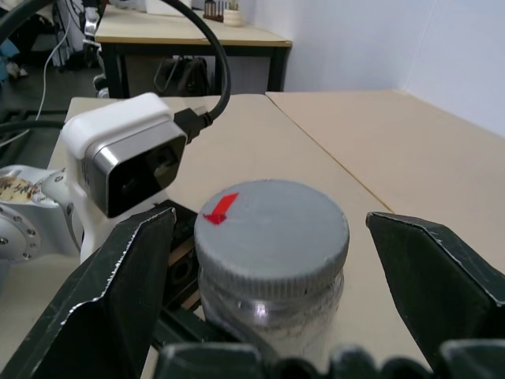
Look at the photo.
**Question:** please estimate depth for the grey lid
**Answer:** 8.4 cm

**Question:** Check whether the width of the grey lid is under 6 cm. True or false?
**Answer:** True

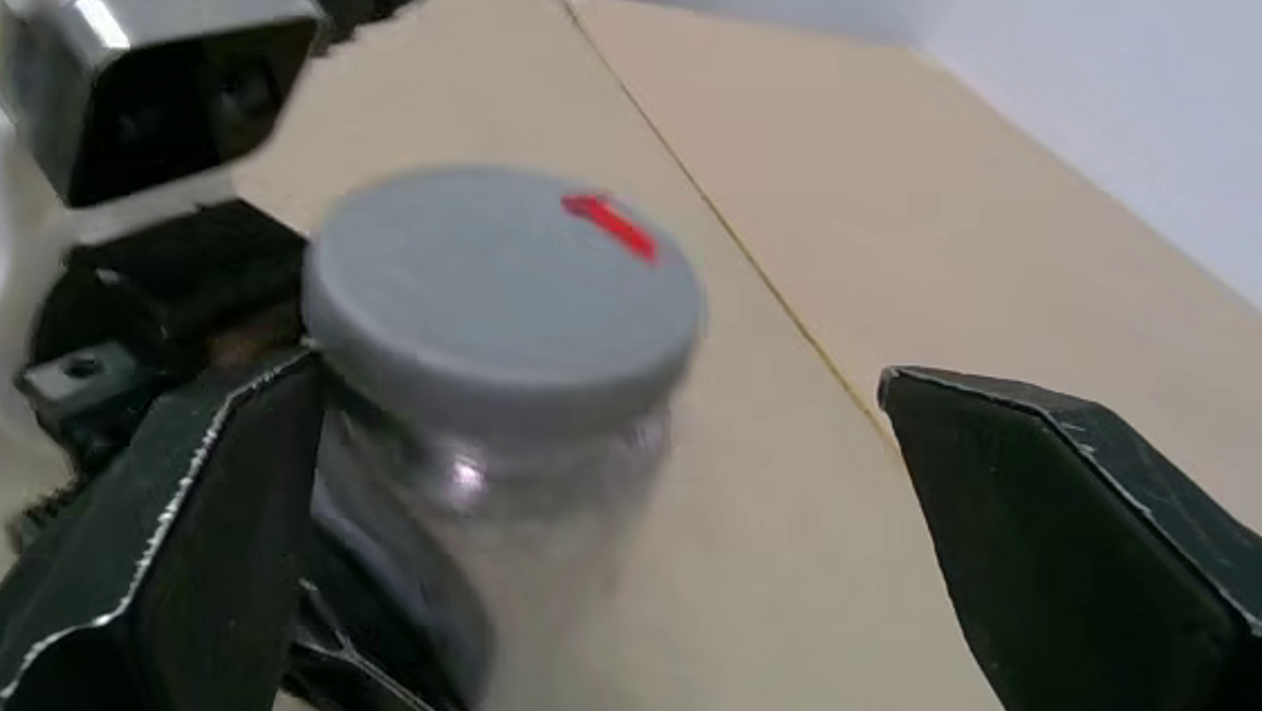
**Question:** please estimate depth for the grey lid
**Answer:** 9.7 cm

